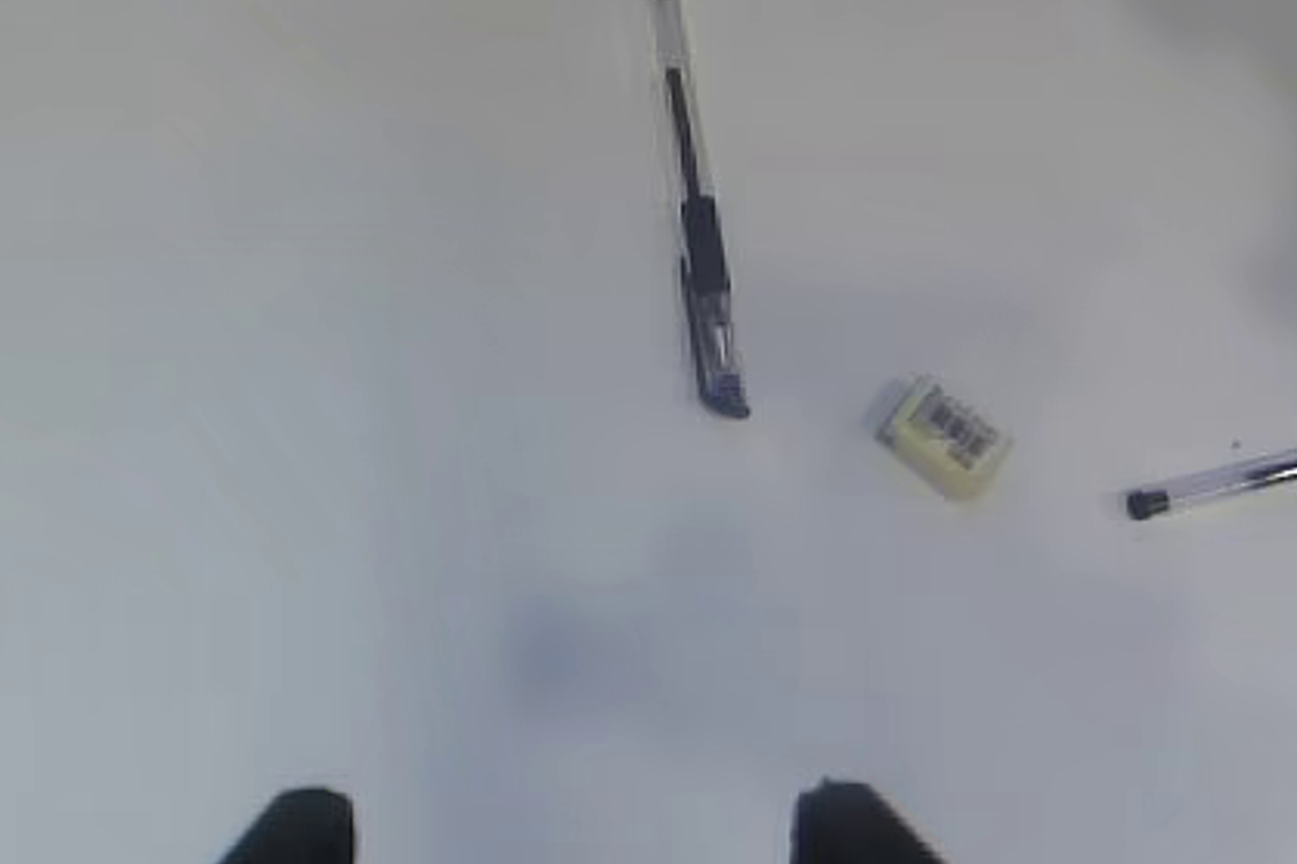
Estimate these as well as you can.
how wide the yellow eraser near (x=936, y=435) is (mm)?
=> 22 millimetres
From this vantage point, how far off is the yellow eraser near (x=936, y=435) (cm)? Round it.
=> 43 centimetres
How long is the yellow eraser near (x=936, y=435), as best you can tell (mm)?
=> 33 millimetres
